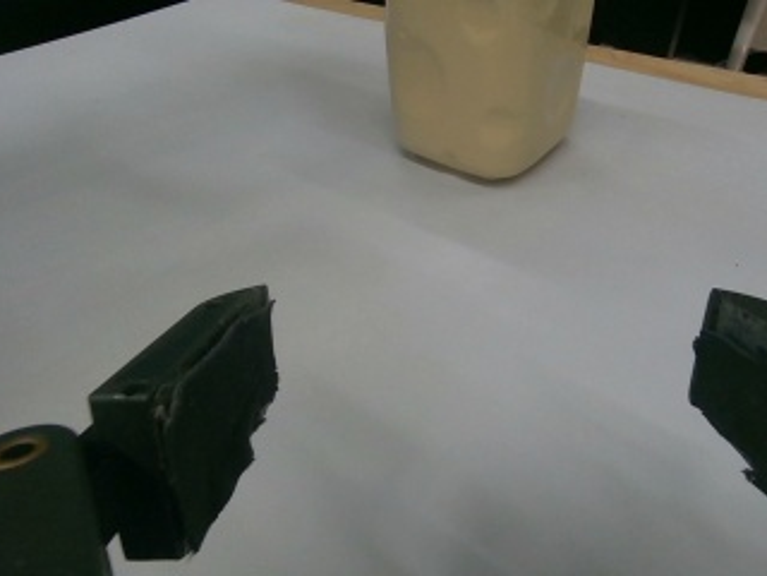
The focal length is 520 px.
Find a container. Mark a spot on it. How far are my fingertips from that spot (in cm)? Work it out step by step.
Where the fingertips would meet: at (471, 318), depth ≈ 11.2 cm
Container: at (485, 54), depth ≈ 22.2 cm
Ahead = object depth - fingertip depth = 22.2 - 11.2 = 11.0 cm
Right of the fingertips ≈ 1.5 cm
Down from the fingertips ≈ -10.6 cm
Total distance = √(ahead² + right² + down²) = √(11.0² + 1.5² + (-10.6)²) = 15.3 cm
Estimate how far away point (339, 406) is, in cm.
17.6
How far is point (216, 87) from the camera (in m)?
0.387
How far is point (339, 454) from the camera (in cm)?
16.3
